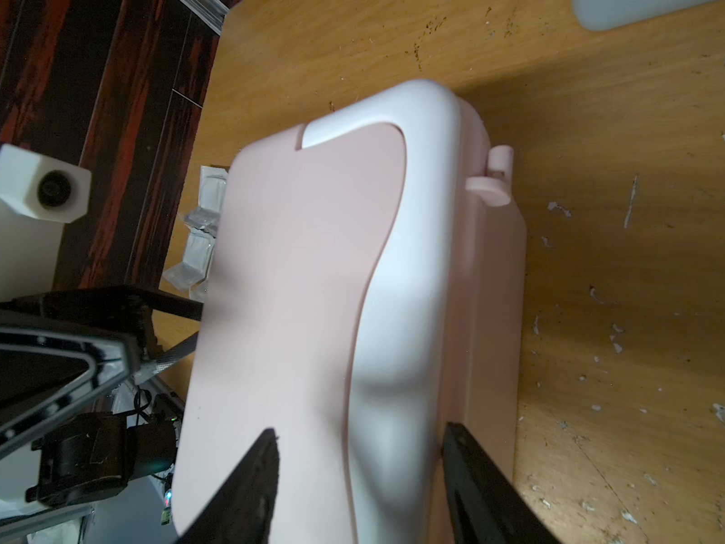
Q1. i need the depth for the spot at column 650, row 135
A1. approximately 19.3 cm

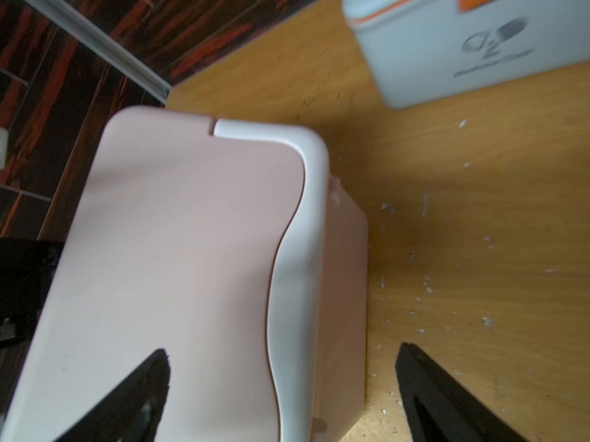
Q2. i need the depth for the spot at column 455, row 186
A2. approximately 26.1 cm

